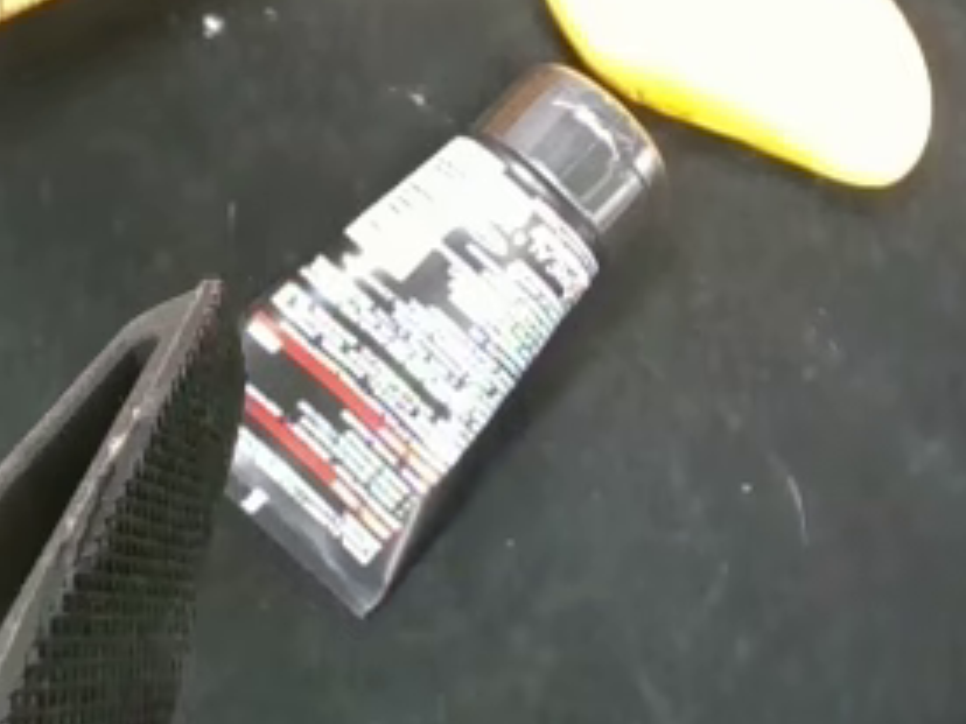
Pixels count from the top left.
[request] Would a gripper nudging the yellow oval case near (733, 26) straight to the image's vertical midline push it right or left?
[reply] Left.
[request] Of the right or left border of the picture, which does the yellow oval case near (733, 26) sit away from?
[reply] Left.
